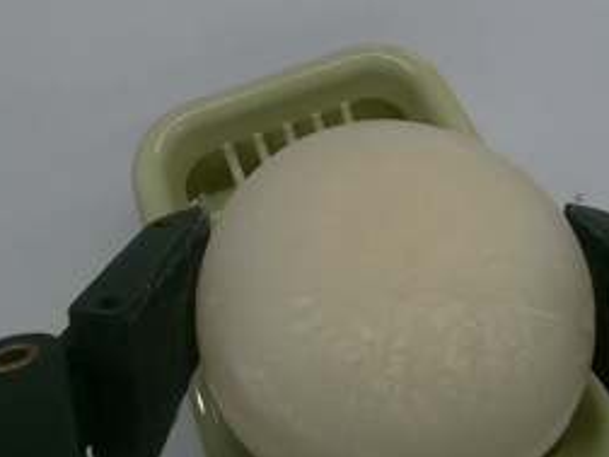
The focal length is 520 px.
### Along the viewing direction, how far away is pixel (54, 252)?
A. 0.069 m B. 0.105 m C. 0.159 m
C

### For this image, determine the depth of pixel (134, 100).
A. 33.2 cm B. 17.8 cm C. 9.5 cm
B

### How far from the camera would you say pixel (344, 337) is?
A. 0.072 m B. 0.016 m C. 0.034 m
A

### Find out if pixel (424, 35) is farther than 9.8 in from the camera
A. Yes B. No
B

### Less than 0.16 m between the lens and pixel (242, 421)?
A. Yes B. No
A

